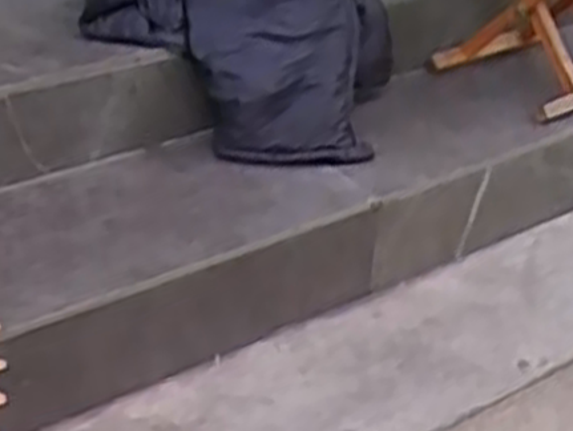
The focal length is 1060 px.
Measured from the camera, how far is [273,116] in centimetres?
149.5

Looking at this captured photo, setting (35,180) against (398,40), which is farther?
(398,40)

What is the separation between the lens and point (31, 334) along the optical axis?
3.965 feet

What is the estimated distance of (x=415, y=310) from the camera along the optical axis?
1487mm

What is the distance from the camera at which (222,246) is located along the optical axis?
138.0cm

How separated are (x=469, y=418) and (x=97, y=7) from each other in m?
0.769

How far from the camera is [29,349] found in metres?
1.204

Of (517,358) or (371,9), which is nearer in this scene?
(517,358)

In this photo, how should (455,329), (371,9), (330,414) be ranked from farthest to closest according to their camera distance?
1. (371,9)
2. (455,329)
3. (330,414)

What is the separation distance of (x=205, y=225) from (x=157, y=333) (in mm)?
176

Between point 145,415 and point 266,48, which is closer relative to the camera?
point 145,415

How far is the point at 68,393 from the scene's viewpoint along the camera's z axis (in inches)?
49.83

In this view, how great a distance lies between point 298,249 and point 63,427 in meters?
0.370

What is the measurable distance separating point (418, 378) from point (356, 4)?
0.550m

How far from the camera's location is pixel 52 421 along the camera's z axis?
127.9 cm

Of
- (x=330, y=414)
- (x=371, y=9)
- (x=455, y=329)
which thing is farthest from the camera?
(x=371, y=9)

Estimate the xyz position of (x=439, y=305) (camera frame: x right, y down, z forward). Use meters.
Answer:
(0.212, 0.124, 1.492)

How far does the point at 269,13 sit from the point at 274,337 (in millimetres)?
465

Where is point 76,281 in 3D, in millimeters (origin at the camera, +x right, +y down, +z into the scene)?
(-254, 80, 1279)

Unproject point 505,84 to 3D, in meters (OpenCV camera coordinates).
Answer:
(0.356, -0.213, 1.742)

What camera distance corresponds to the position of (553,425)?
1.301 meters

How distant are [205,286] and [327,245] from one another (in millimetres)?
190

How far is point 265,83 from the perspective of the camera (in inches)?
59.12
